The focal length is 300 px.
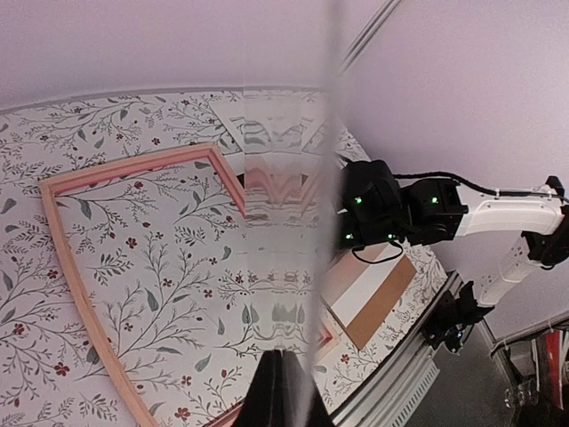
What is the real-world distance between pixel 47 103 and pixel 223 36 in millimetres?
396

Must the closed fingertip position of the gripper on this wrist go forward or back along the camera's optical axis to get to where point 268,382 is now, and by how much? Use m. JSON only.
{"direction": "back", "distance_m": 0.022}

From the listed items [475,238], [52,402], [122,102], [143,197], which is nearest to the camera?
[52,402]

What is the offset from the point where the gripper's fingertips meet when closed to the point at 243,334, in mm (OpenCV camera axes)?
(-57, 133, 324)

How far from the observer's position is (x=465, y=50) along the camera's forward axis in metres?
0.636

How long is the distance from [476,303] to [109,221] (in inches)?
28.05

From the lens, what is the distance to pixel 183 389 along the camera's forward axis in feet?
1.092

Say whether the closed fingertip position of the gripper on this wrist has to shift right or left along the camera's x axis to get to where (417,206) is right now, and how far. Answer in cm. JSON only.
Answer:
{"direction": "right", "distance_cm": 16.8}

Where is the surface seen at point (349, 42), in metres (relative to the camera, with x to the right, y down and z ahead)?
(0.212, -0.520, 0.831)

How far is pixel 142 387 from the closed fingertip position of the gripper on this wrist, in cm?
32.7

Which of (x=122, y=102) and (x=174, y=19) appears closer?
(x=174, y=19)

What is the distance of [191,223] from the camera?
47.5 centimetres

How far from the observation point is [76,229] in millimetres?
369

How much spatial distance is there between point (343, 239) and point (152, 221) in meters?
0.289

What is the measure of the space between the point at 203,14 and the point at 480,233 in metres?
0.887

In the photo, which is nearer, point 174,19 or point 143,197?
point 143,197

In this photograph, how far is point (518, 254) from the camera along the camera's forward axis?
42.0 cm

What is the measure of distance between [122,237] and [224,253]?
0.163m

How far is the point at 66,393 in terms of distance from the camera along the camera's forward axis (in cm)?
25.4

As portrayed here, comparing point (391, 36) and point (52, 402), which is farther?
point (391, 36)

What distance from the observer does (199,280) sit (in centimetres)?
43.1

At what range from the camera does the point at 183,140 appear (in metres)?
0.558

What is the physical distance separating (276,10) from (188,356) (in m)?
0.697

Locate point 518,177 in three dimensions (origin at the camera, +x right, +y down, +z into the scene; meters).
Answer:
(0.619, -0.083, 0.623)

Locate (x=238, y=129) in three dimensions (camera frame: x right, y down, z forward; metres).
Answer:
(-0.096, -0.178, 0.655)

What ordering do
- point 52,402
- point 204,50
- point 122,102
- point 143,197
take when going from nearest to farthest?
point 52,402 → point 143,197 → point 122,102 → point 204,50

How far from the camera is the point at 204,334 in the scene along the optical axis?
0.390 metres
